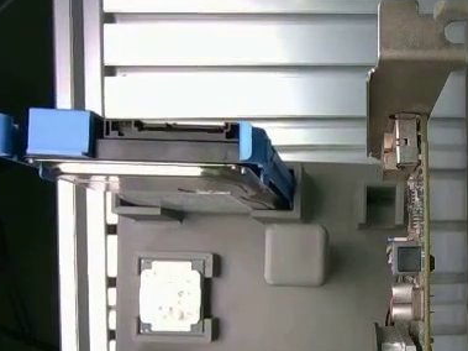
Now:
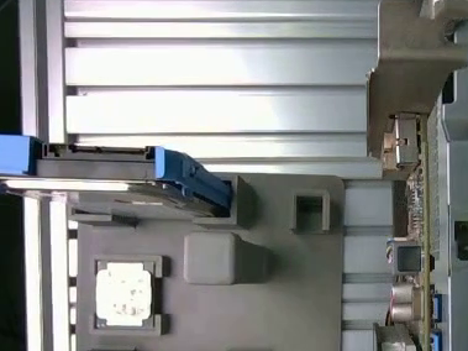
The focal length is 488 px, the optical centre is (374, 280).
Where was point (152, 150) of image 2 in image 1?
[234, 127]
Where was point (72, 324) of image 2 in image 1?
[111, 329]
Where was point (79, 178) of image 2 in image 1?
[147, 161]
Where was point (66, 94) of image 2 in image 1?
[104, 75]
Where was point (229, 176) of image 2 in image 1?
[291, 164]
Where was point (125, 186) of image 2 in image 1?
[198, 170]
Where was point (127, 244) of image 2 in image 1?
[174, 240]
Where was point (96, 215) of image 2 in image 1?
[144, 208]
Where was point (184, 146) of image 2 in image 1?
hidden
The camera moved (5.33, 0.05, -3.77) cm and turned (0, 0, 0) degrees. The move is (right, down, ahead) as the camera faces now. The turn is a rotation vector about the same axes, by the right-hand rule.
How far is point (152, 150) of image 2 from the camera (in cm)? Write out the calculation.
Same point in image 1: (234, 127)
Lens distortion: small
Without the rotation = (234, 127) rotated by (0, 0, 0) degrees = (234, 127)
Parallax in x = 234 − 152 = 82 px
Pixels from centre = 234 − 374 = -140 px
Depth = (focal length × move right − pixels from centre × move ahead) / parallax = (488 × 5.33 − (-140) × (-3.77)) / 82 = (2601.04 − 527.8) / 82 = 2073.24 / 82 = 25.3 cm
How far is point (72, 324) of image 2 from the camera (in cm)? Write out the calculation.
Same point in image 1: (111, 329)
Lens distortion: small
Without the rotation = (111, 329) rotated by (0, 0, 0) degrees = (111, 329)
Parallax in x = 111 − 72 = 39 px
Pixels from centre = 111 − 374 = -263 px
Depth = (focal length × move right − pixels from centre × move ahead) / parallax = (488 × 5.33 − (-263) × (-3.77)) / 39 = (2601.04 − 991.51) / 39 = 1609.53 / 39 = 41.3 cm
